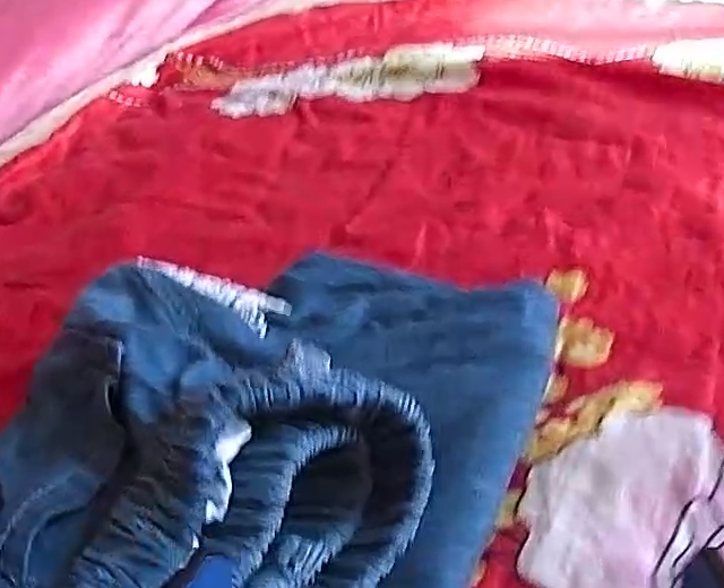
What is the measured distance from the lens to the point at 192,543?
5.81 inches

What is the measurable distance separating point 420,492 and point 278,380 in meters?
0.045

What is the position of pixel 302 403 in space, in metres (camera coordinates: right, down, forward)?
(-0.015, 0.026, 0.167)

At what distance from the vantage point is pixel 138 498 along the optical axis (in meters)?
0.160

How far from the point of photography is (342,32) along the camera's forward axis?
0.623 meters

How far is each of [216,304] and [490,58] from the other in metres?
0.327

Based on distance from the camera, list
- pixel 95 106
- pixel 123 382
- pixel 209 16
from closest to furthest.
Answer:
1. pixel 123 382
2. pixel 95 106
3. pixel 209 16

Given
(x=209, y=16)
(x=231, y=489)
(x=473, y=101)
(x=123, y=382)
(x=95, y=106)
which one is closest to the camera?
(x=231, y=489)

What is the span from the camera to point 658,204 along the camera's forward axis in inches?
11.65

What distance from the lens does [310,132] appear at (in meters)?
0.431

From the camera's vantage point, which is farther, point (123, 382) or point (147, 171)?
point (147, 171)

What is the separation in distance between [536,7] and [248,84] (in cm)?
26.2

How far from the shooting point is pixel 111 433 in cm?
19.9

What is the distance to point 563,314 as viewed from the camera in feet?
0.838

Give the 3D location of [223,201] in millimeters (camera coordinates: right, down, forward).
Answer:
(-78, -53, 387)

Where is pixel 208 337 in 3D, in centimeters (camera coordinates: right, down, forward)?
(-4.9, 1.3, 21.8)

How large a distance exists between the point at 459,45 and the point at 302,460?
0.439m

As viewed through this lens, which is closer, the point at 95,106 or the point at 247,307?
the point at 247,307

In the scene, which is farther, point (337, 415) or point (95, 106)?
point (95, 106)

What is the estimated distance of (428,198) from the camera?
13.35 inches

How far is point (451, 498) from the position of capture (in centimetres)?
18.2

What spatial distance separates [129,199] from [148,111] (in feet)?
0.591

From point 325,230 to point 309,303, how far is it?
0.256ft
